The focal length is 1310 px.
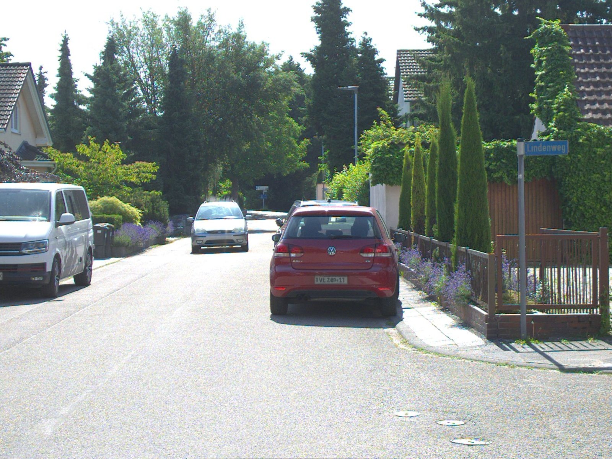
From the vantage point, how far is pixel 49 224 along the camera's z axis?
855 inches

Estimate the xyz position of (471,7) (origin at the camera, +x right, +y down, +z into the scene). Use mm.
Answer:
(8202, -10917, 64907)

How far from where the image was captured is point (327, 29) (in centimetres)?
6893

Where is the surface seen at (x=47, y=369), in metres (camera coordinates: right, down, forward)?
(-2.47, 1.32, 12.47)

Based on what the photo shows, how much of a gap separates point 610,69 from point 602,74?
0.80ft

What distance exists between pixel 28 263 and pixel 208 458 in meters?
13.8

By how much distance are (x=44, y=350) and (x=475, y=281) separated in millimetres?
5307

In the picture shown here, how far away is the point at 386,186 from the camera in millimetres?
33374

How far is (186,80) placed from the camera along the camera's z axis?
63.4 metres

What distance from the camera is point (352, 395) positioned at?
10.5m

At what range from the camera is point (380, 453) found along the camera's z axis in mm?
8144

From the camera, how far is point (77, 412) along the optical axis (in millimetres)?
9675

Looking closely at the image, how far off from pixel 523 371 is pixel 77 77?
50236 millimetres

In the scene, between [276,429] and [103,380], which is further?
[103,380]

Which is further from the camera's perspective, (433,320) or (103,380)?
(433,320)

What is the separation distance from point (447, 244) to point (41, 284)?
266 inches

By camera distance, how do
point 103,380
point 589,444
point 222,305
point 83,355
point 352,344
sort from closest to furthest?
point 589,444
point 103,380
point 83,355
point 352,344
point 222,305

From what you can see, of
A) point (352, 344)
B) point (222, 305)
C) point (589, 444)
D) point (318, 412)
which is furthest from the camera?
point (222, 305)

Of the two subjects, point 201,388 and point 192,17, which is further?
point 192,17

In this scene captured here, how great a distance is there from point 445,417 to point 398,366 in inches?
121

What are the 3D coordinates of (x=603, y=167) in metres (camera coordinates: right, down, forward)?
(6.39, -1.33, 28.29)

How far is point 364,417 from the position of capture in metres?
9.45

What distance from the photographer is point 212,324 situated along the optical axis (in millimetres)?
16444
